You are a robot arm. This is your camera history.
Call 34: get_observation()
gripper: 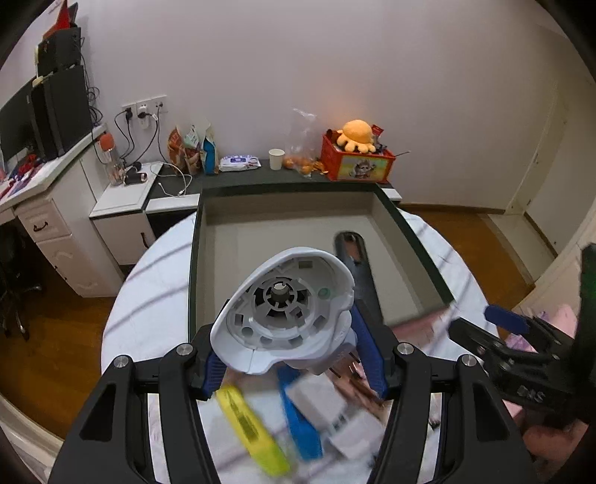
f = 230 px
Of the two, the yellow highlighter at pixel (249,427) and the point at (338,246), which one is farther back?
the point at (338,246)

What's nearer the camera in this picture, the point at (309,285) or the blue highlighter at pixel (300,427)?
the point at (309,285)

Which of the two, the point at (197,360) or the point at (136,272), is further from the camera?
the point at (136,272)

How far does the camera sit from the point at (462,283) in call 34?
approx. 30.3 centimetres

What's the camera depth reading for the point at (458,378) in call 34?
approx. 5.2 centimetres

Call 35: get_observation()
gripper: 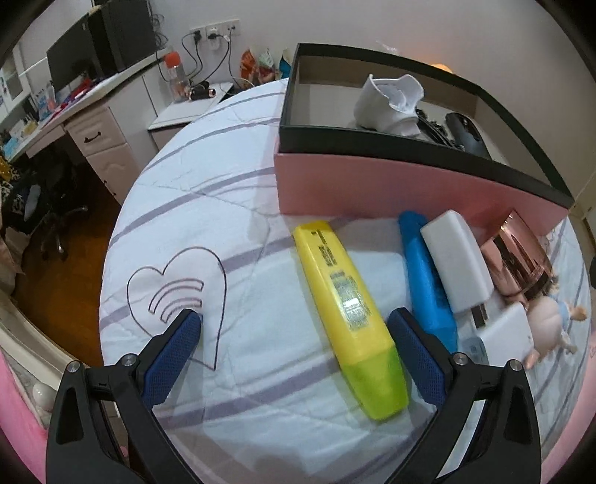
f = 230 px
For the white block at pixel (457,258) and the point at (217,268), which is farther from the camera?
the point at (217,268)

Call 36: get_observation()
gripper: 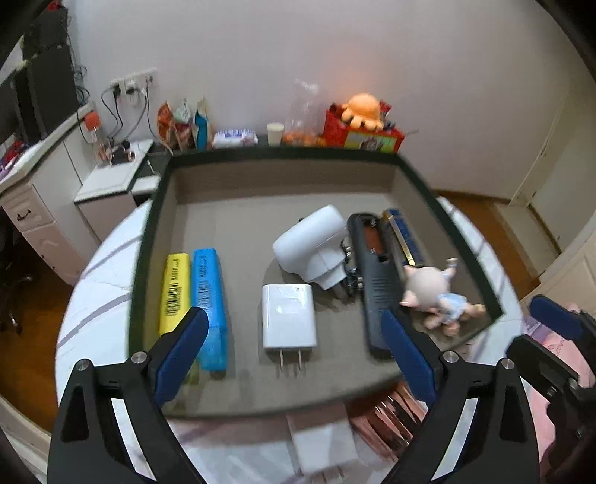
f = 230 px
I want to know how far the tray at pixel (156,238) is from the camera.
approx. 16.6 centimetres

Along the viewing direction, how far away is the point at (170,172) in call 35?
approx. 16.0 centimetres

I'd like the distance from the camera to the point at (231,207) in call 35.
approx. 13.9 centimetres

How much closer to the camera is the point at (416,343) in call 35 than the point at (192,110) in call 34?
78.5 centimetres

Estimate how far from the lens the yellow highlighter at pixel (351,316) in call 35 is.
approx. 9.4 centimetres

